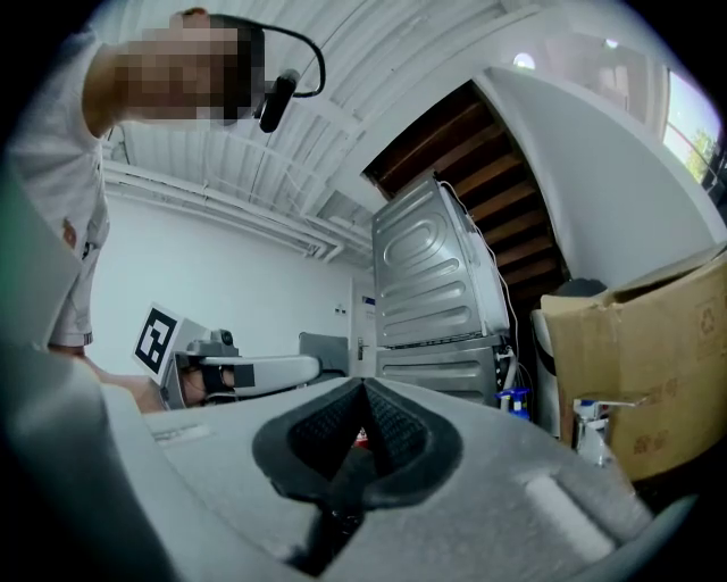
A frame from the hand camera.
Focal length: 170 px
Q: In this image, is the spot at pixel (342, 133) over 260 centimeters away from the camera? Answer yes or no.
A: no
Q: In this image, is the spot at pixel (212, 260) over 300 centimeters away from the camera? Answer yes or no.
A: no
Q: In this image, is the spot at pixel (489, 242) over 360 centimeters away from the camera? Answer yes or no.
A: no
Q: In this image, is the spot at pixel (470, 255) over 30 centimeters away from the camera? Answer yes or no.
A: yes
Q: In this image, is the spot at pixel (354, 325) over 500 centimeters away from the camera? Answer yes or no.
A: no
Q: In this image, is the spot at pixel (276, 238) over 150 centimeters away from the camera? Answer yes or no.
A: yes
